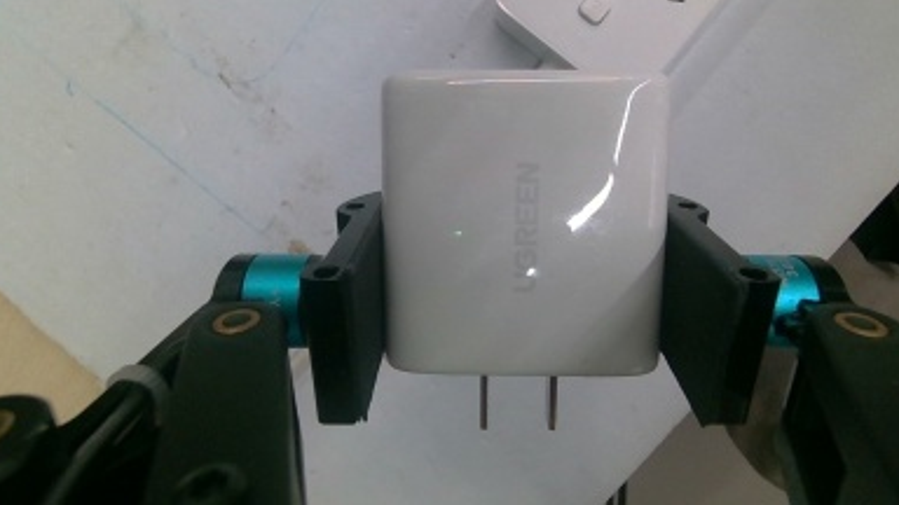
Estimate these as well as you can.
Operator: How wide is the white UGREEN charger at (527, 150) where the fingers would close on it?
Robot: 2.0 in
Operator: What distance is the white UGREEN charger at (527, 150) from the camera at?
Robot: 3.5 in
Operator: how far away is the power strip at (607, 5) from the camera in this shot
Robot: 9.2 in
